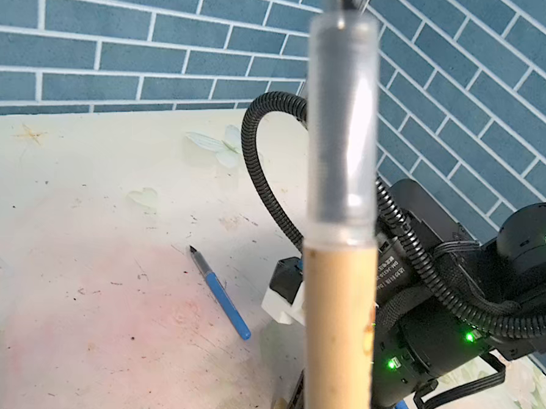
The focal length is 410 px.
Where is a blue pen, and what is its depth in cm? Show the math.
Pixel: (198, 258)
Endpoints: (190, 246), (248, 339)
Span in the image = √((248 − 190)² + (339 − 246)²) = 110 px
True span ≈ 12.2 cm
Depth = focal length × true span ÷ span in the image = 410 × 12.2 ÷ 110 = 45.5 cm
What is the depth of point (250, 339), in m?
0.43
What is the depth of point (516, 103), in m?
0.63
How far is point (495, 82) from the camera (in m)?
0.65
